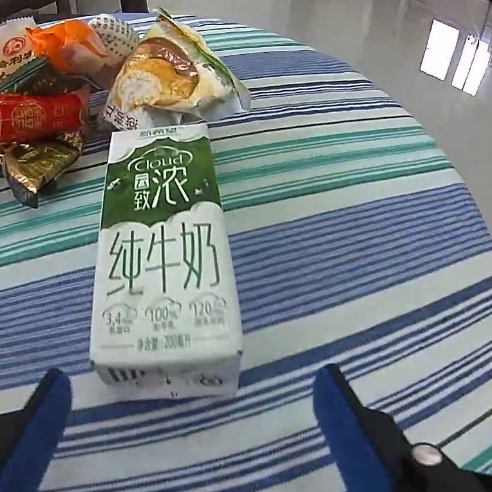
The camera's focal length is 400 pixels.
Judging by the image, how wide do you think the milk carton is, in centimetres? Return JSON.

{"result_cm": 4.5}

depth of the striped bench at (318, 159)
Measure in centimetres. Return JSON.

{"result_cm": 21.7}

